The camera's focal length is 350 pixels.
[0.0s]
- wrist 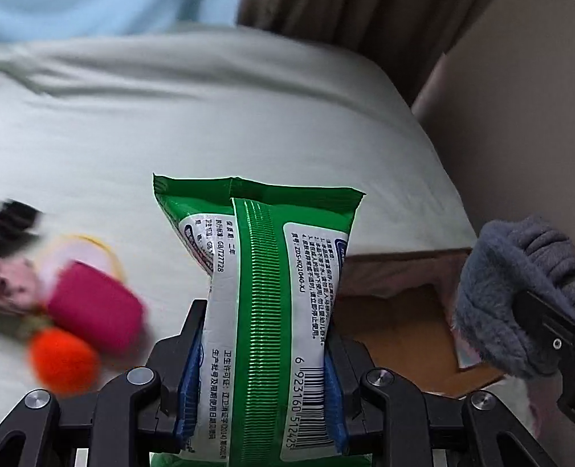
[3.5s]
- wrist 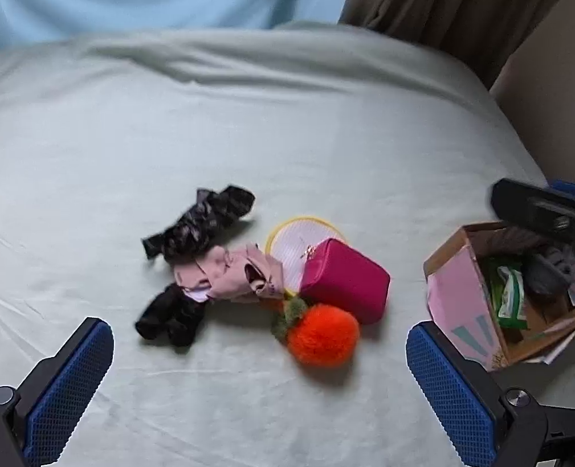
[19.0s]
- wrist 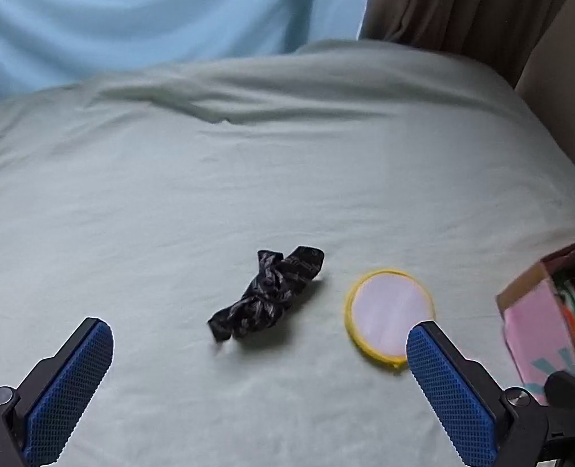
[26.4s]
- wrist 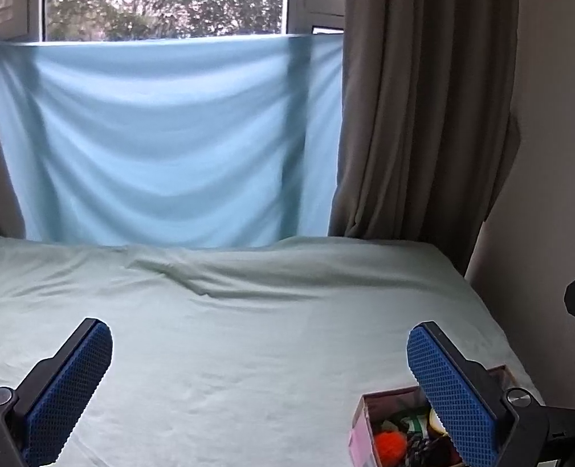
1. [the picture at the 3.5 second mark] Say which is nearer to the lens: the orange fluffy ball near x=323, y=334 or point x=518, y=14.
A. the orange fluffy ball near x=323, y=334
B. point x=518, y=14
A. the orange fluffy ball near x=323, y=334
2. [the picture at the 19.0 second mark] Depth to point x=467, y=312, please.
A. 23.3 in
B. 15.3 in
B. 15.3 in
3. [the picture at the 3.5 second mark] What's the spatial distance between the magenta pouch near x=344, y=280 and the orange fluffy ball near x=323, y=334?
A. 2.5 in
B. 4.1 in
A. 2.5 in
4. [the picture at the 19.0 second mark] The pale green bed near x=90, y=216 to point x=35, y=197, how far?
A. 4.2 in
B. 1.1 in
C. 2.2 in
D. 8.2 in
A. 4.2 in
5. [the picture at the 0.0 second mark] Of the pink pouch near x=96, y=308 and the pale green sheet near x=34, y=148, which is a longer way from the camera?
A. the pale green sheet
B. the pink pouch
A. the pale green sheet
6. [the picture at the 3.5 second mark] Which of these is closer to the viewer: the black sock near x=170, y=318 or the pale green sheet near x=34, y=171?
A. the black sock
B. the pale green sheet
A. the black sock
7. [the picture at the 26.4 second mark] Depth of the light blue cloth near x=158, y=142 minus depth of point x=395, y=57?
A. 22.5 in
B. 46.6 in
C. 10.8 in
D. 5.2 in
C. 10.8 in
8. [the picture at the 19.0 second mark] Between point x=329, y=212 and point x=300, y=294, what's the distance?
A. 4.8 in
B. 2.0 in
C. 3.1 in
A. 4.8 in
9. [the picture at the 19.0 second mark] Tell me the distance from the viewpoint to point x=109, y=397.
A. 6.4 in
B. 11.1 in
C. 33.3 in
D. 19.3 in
B. 11.1 in
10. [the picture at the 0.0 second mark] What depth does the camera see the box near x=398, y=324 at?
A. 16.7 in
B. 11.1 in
A. 16.7 in
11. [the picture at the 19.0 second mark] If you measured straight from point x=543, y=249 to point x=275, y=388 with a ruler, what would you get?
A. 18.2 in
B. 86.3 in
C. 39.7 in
A. 18.2 in
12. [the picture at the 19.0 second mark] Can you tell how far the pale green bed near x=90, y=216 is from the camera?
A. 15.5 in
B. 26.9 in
A. 15.5 in
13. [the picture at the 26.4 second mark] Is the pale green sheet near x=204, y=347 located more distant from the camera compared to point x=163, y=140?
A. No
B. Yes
A. No
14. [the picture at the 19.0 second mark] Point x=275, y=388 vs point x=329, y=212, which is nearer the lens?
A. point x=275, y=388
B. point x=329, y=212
A. point x=275, y=388
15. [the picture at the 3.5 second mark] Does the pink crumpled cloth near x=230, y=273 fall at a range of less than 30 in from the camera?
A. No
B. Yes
B. Yes
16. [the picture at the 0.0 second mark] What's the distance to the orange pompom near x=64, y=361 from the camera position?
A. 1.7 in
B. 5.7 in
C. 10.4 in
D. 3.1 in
C. 10.4 in
